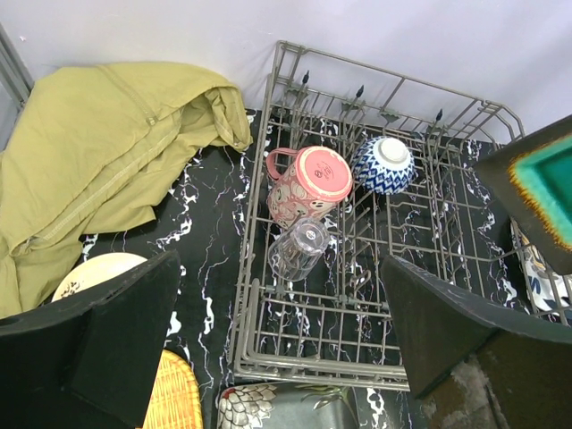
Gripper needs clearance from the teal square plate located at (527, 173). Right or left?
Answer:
Left.
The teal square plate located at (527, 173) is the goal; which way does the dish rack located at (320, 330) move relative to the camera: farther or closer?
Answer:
Closer.
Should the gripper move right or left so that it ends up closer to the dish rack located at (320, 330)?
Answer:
Right.
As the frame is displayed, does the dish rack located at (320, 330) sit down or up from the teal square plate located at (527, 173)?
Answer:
Down.
